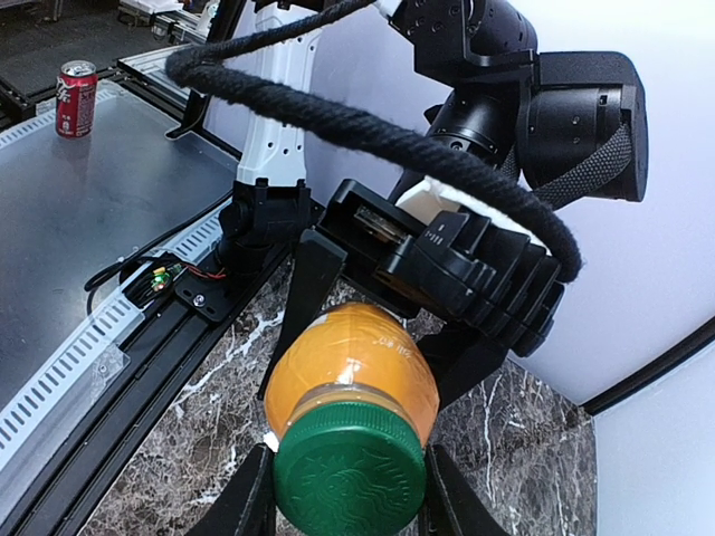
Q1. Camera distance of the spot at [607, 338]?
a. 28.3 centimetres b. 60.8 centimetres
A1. b. 60.8 centimetres

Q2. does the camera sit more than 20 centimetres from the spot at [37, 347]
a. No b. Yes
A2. b. Yes

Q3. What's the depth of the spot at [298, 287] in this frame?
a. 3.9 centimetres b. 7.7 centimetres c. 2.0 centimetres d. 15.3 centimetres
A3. d. 15.3 centimetres

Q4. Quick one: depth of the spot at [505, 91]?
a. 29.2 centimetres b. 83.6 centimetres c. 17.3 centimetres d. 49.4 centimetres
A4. c. 17.3 centimetres

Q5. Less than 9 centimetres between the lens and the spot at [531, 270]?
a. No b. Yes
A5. a. No

